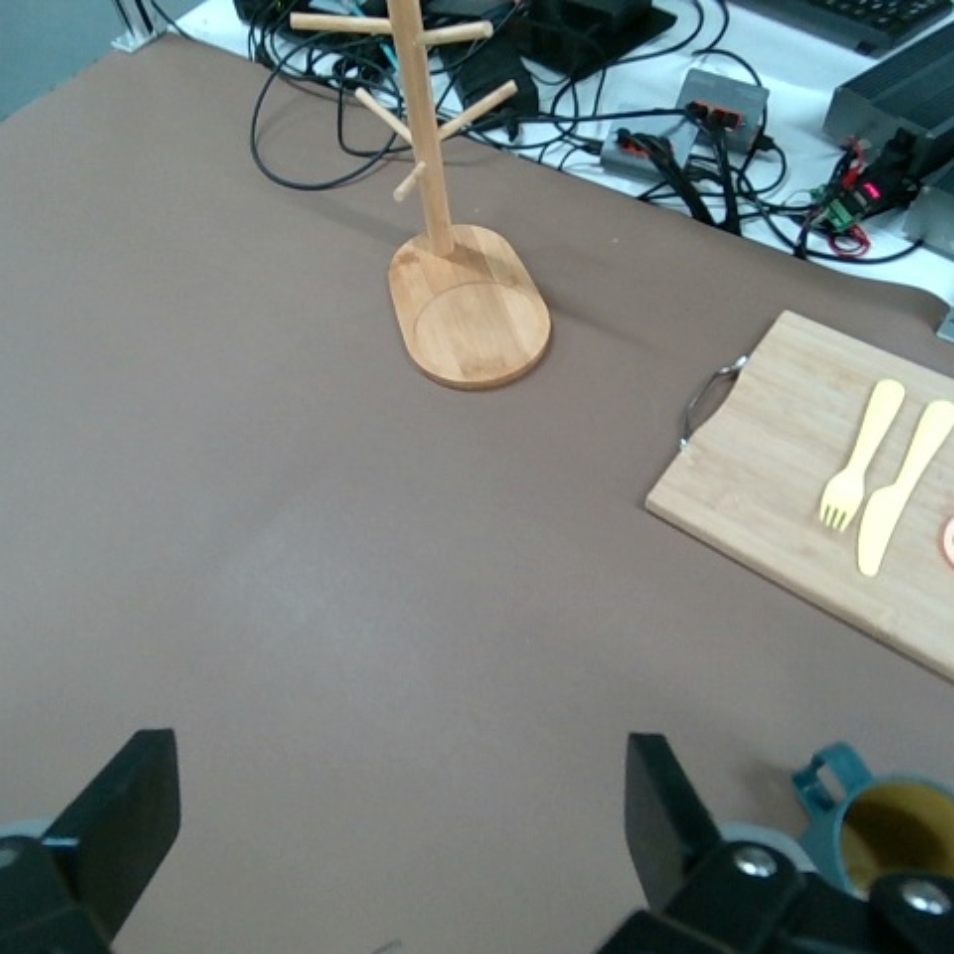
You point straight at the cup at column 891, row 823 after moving 269 millimetres to the right and 161 millimetres down.
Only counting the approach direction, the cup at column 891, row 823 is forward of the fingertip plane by 272 millimetres.
